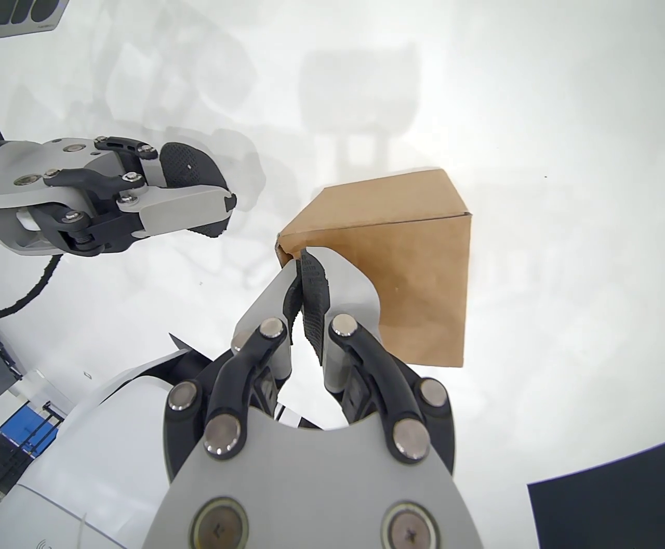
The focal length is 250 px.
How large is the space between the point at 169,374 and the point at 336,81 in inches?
27.37

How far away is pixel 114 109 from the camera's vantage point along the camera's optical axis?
0.197 meters

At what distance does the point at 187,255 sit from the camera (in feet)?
0.851

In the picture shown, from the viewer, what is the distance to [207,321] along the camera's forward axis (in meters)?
0.309

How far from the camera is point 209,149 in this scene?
0.194 m

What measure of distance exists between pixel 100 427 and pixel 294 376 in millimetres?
278

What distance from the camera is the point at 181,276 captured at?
0.279 meters

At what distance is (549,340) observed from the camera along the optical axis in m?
0.193

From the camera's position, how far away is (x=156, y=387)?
15.72 inches

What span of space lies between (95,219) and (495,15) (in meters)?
0.225

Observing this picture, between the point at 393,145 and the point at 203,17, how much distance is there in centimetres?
14.6

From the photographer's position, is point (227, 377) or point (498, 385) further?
point (498, 385)

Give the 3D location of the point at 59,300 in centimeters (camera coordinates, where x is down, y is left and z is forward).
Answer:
(29.1, 210.9, 190.7)

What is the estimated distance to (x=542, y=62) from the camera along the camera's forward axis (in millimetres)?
115

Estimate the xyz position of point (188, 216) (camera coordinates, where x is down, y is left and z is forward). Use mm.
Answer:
(-27, 75, 140)

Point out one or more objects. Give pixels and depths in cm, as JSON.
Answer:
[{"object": "carton", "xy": [411, 259], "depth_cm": 10.3}]

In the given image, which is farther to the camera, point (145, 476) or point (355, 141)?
point (145, 476)

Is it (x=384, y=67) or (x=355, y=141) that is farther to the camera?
(x=355, y=141)
